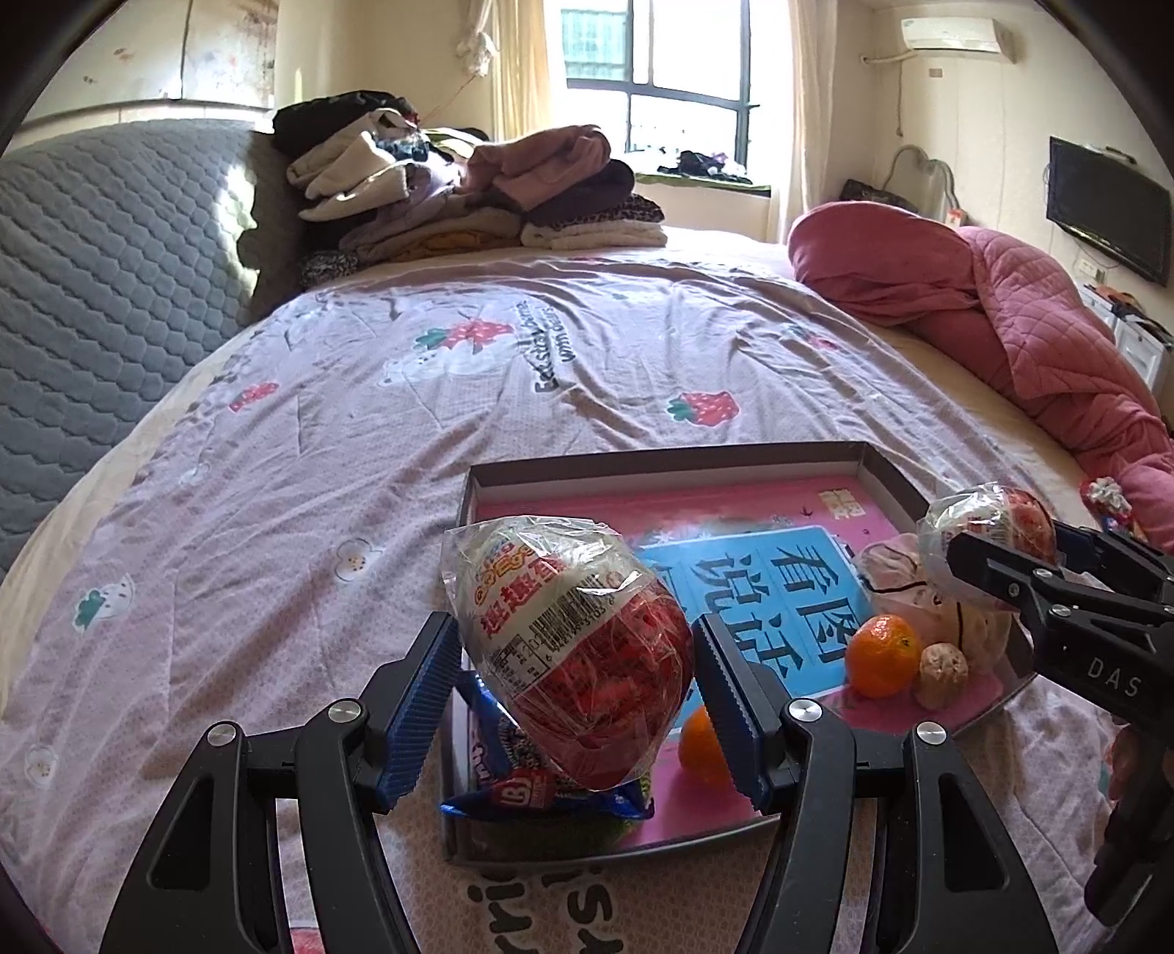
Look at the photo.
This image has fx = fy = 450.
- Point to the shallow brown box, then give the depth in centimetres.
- 661,467, 29.8 cm
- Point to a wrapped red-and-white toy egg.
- 573,646
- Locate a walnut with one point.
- 943,665
